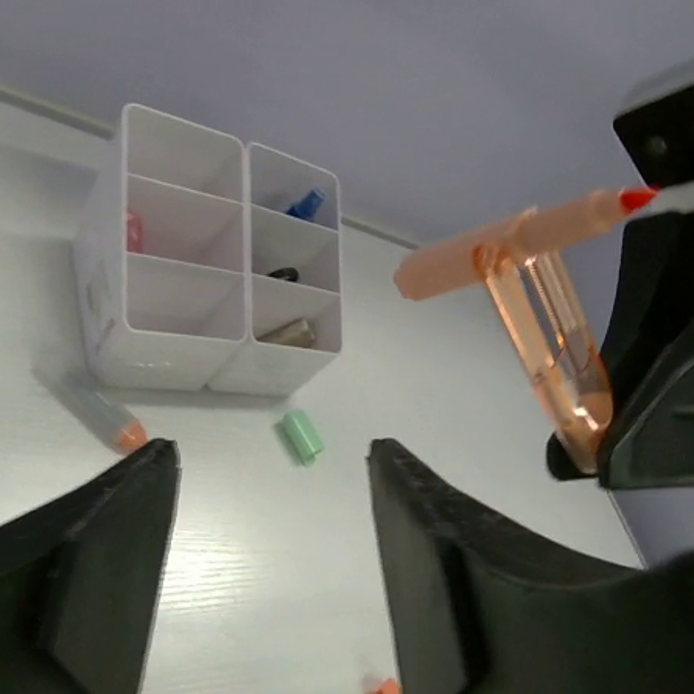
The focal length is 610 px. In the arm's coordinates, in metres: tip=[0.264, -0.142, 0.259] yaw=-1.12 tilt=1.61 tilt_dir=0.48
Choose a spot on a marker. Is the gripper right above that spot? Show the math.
Marker: pixel (439, 268)
Spot straight below the gripper: (19, 691)
Error right in the picture ≈ 0.031 m
Error up in the picture ≈ 0.050 m
Picture right, in the arm's axes = (cos(yaw), sin(yaw)) = (cos(-1.12), sin(-1.12)) = (0.436, -0.900)
Picture up, in the arm's axes = (-sin(yaw), cos(yaw)) = (0.900, 0.436)
Move = error right × picture right + error up × picture up = 0.031 × (0.436, -0.900) + 0.050 × (0.900, 0.436) = (0.059, -0.006) m
New position = tip + move = (0.264, -0.142) + (0.059, -0.006) = (0.323, -0.148) m
Distance to move = √(0.059² + (-0.006)²) = 0.059 m
Lined up (within 0.02 m)? 0.059 ≥ 0.02, so no
